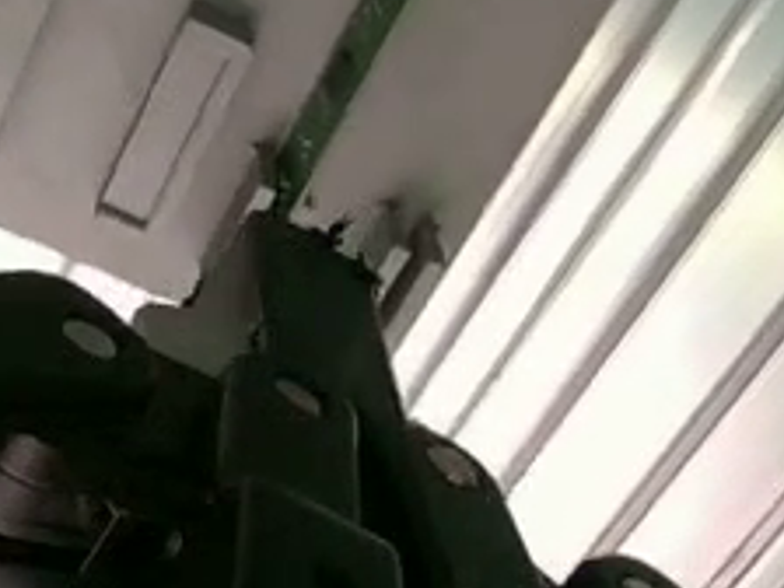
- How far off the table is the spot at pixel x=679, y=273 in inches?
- Roughly 0.0 in
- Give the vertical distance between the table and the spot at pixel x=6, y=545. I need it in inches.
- Roughly 9.4 in
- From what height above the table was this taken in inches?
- Roughly 12.9 in
